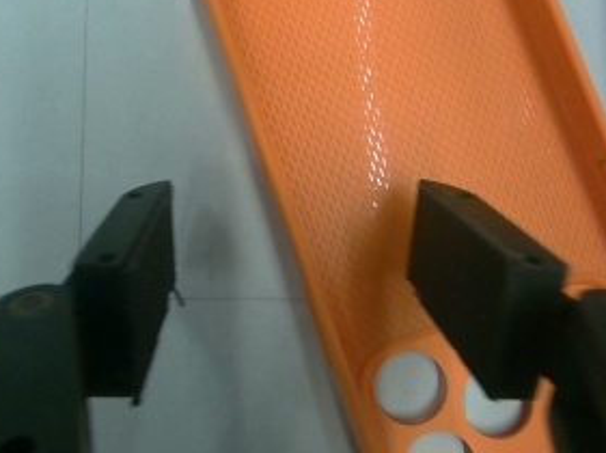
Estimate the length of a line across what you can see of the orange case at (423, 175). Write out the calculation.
Physical size ~ 7.6 cm
Edge pixels: (288, 225), (600, 111)
Apparent size = sqrt((600 - 288)**2 + (225 - 111)**2) = 332 px
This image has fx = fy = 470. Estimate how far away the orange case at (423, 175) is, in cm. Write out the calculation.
Depth = focal length * physical size / apparent size = 470 * 7.6 / 332 = 10.8 cm
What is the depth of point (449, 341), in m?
0.08
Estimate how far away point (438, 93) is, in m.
0.12
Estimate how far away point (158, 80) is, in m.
0.12
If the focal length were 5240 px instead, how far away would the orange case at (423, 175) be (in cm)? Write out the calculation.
Depth = focal length * physical size / apparent size = 5240 * 7.6 / 332 = 120.0 cm
